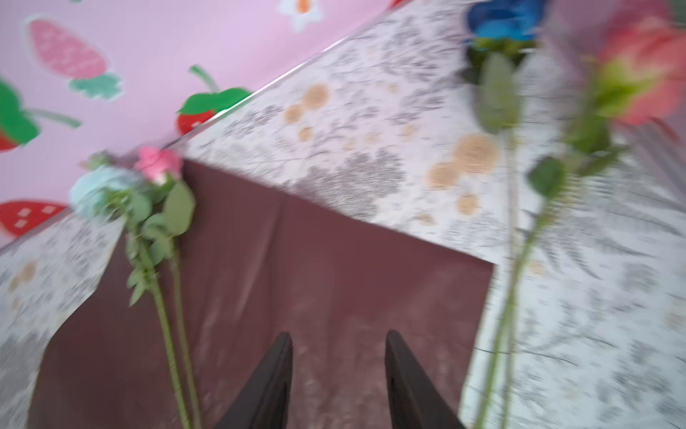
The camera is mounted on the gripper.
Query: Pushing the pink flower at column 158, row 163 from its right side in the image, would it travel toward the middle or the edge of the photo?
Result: The edge
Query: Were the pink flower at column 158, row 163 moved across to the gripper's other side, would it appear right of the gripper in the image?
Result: Yes
